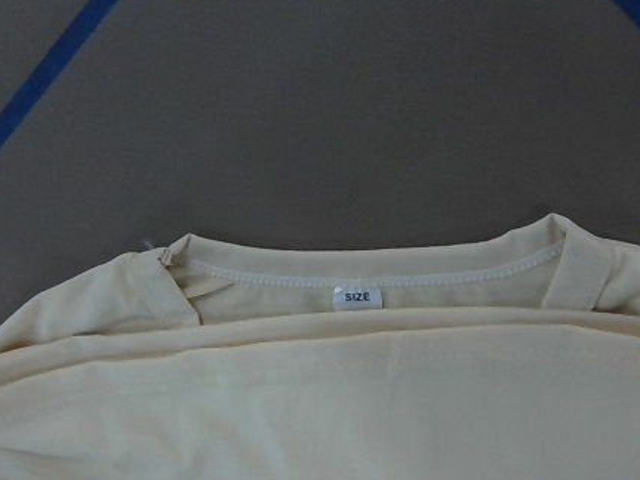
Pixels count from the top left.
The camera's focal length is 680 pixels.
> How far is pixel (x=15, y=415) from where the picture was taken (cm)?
33.2 centimetres
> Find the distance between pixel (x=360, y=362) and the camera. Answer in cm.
29.8 centimetres
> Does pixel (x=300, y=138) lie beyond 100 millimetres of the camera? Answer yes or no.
yes
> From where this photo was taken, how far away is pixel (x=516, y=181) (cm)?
27.2 centimetres
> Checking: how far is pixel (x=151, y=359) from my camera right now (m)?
0.315 metres
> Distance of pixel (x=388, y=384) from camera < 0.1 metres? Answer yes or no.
no
